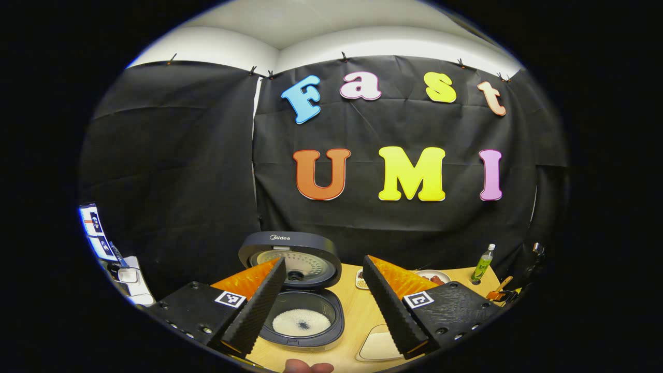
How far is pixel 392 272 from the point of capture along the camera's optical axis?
106 mm

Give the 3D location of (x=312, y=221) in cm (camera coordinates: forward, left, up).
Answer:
(87.0, 9.9, -20.4)

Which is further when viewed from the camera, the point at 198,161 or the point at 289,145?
the point at 289,145

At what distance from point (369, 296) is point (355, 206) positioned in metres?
0.482

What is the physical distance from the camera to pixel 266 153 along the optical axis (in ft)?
3.002

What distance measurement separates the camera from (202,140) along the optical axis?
633 mm

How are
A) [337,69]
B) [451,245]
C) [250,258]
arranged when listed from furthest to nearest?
1. [337,69]
2. [451,245]
3. [250,258]

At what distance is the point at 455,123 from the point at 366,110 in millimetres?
472

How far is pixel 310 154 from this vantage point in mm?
852

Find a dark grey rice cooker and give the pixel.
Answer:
[303, 316]

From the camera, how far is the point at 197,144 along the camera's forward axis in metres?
0.611

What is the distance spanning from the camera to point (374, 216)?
78.0 centimetres

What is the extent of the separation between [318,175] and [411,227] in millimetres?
557

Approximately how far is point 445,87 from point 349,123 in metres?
0.613

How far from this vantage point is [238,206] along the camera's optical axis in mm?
835

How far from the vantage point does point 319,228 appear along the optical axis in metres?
0.859

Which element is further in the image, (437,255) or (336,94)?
(336,94)

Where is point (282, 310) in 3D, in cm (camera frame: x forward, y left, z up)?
(33.4, 13.8, -39.4)
